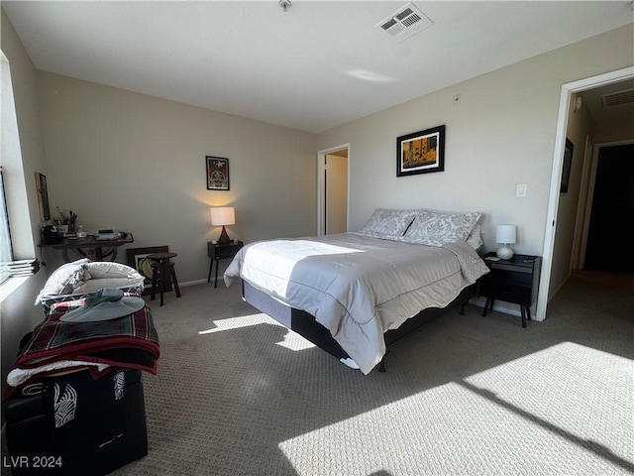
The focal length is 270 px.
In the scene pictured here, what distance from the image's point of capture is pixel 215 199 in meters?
4.08

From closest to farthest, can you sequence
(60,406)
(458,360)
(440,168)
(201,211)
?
1. (60,406)
2. (458,360)
3. (440,168)
4. (201,211)

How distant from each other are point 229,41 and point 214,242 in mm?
2567

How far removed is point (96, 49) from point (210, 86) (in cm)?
105

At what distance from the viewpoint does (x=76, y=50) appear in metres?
2.43

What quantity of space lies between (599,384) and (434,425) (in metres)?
1.23

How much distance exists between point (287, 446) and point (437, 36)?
308cm

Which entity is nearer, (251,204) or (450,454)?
(450,454)

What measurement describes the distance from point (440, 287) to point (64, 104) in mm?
4292

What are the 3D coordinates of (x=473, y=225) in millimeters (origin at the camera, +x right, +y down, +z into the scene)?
(1646, -131, 2799)

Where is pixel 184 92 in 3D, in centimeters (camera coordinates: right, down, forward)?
(-166, -182, 332)

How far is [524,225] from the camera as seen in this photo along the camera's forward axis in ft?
8.85

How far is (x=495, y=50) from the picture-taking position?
2.43 m

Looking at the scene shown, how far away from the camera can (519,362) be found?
6.37ft

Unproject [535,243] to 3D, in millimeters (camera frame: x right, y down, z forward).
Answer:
(2172, 54, 2639)

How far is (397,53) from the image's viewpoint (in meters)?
2.47

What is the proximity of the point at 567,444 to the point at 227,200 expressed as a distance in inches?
167

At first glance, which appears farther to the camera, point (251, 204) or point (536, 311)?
point (251, 204)

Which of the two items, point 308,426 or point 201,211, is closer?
point 308,426

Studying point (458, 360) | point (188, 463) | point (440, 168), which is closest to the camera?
point (188, 463)

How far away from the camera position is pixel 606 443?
1278 millimetres

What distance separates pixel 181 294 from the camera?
3.50m

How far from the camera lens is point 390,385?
172 centimetres
